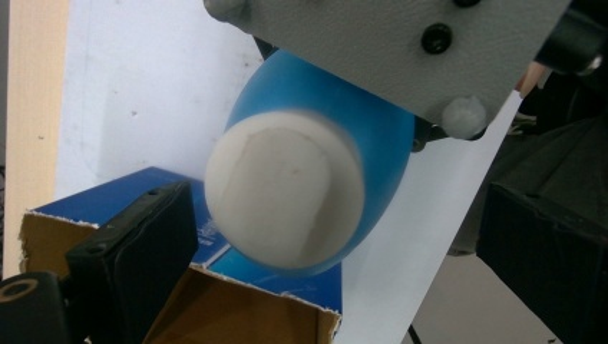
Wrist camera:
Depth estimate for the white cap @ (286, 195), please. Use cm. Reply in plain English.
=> In this image, the depth of the white cap @ (286, 195) is roughly 4.7cm.
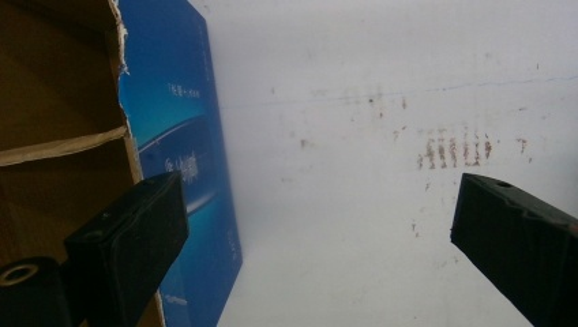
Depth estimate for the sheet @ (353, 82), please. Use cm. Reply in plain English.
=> In this image, the depth of the sheet @ (353, 82) is roughly 28.0cm.
